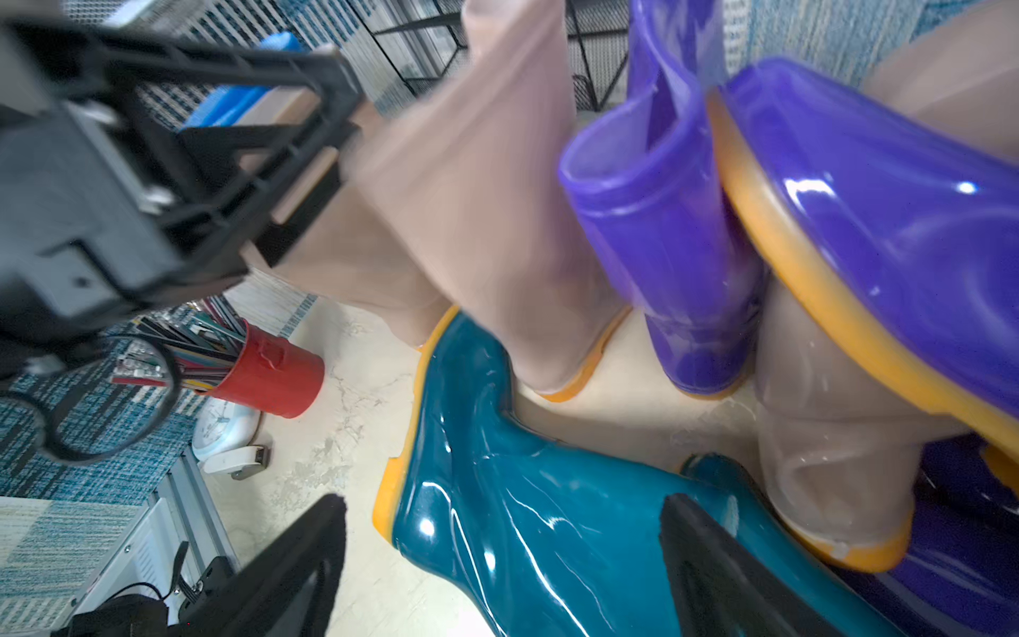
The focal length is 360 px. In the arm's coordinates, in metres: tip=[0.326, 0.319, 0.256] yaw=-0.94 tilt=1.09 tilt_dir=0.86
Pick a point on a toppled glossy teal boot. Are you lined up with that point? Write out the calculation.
Toppled glossy teal boot: at (551, 540)
Spot straight below the gripper: (614, 546)
Offset right in the picture ≈ -0.045 m
Offset up in the picture ≈ 0.004 m
Picture right, in the arm's axes = (cos(yaw), sin(yaw)) = (cos(-0.94), sin(-0.94)) = (0.590, -0.808)
Picture up, in the arm's axes = (-sin(yaw), cos(yaw)) = (0.808, 0.590)
Move = offset right * picture right + offset up * picture up = -0.045 * (0.590, -0.808) + 0.004 * (0.808, 0.590) = (-0.023, 0.039) m
Target = tip + move = (0.326, 0.319) + (-0.023, 0.039) = (0.303, 0.358) m
Distance to move = sqrt((-0.023)^2 + 0.039^2) = 0.045 m
Lined up (within 0.02 m)? 0.045 >= 0.02, so no
